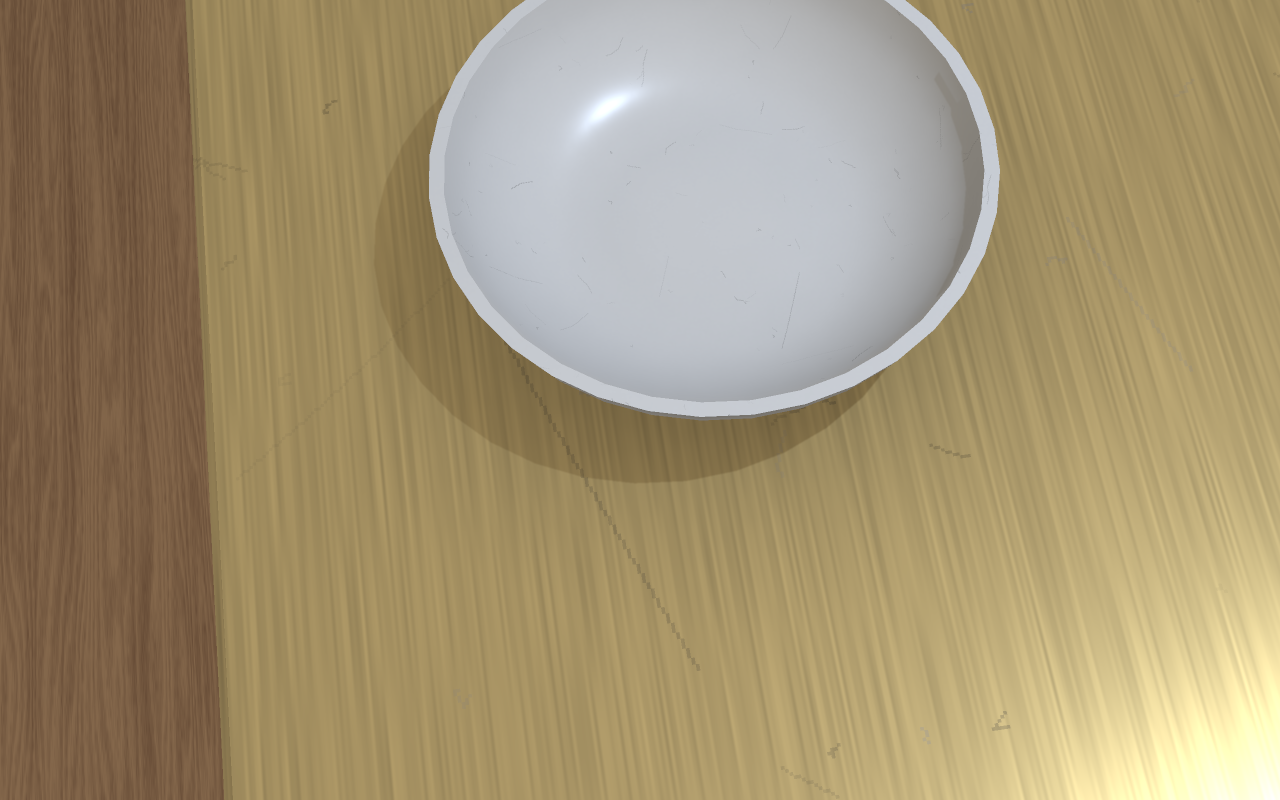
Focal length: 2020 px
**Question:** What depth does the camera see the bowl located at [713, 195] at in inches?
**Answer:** about 16.5 in

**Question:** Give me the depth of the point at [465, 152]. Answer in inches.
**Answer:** about 16.0 in

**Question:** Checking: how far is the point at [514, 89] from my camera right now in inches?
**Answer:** about 16.4 in

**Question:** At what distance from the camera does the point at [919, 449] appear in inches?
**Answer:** about 15.5 in

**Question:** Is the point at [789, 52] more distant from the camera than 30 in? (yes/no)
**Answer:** no

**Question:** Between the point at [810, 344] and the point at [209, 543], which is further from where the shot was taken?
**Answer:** the point at [209, 543]

